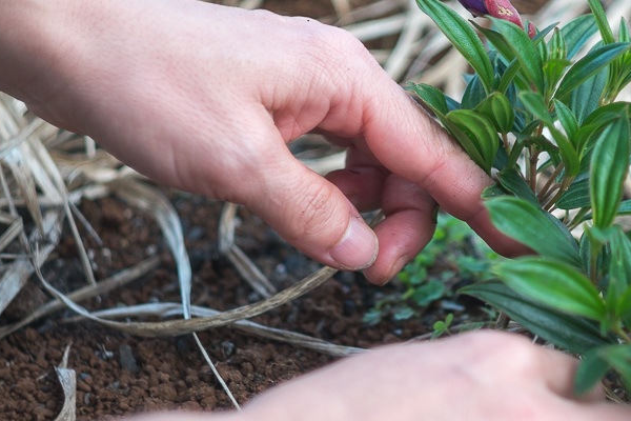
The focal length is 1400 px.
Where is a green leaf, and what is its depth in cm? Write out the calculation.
Location: (541, 318)
Endpoints: (466, 286), (608, 343)
Apparent size = sqrt((608 - 466)^2 + (343 - 286)^2) = 153 px
True size ≈ 5.2 cm
Depth = focal length * true size / apparent size = 1400 * 5.2 / 153 = 47.6 cm
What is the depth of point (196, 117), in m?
0.491
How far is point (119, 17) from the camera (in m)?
0.501
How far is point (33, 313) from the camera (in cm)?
62.1
